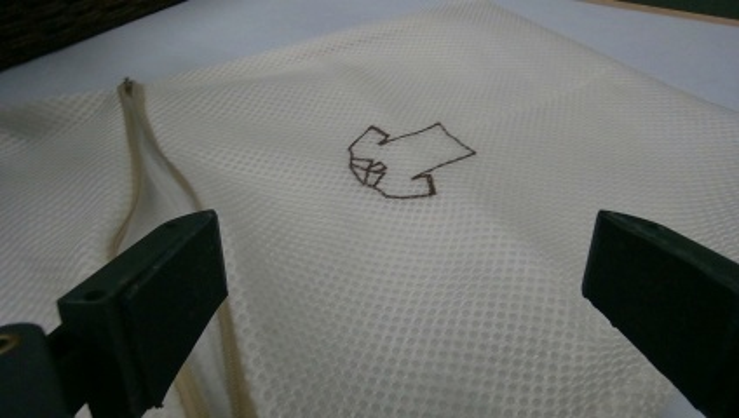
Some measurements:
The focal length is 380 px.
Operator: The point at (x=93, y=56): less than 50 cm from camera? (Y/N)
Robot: Y
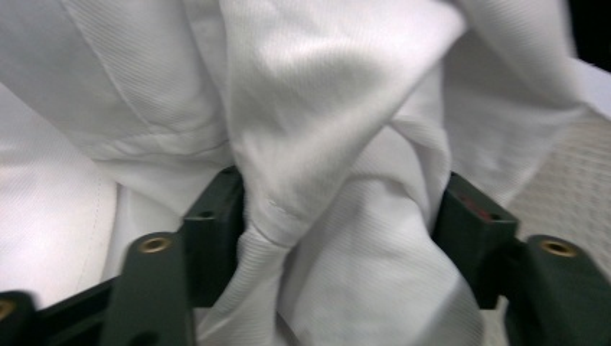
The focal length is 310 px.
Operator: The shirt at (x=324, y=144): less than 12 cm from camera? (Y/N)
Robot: Y
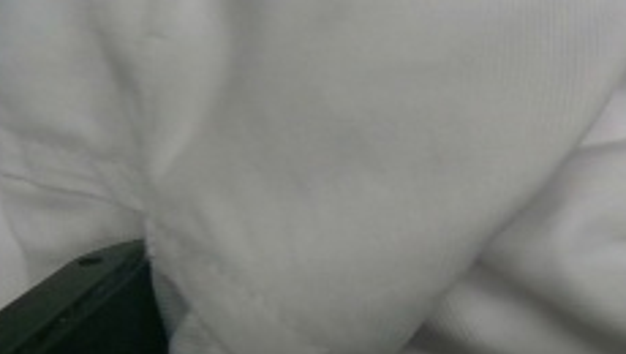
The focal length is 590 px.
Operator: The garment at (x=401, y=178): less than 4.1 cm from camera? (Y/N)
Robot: N
